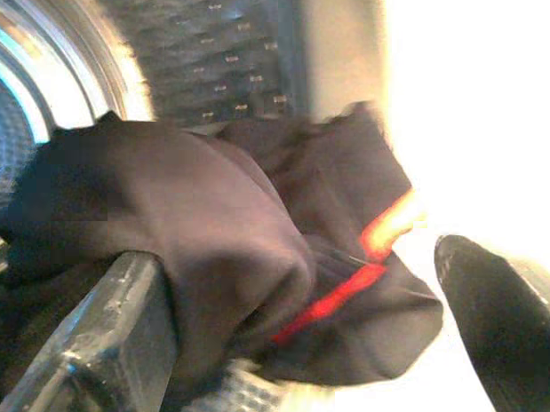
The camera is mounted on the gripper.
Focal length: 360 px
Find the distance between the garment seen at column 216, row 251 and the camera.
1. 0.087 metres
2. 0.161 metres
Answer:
1
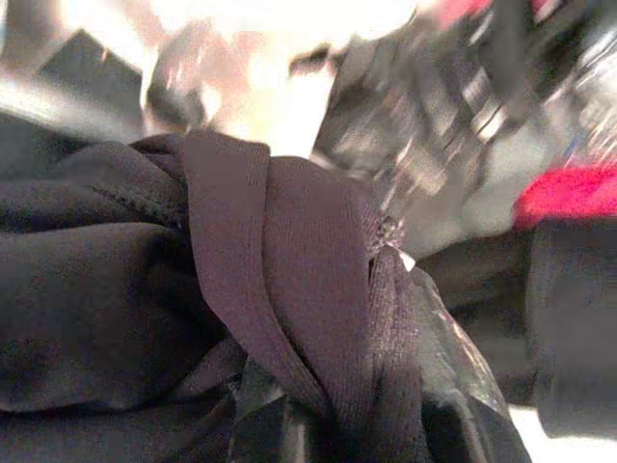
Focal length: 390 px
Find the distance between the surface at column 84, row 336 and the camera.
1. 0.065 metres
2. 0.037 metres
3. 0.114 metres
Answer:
1
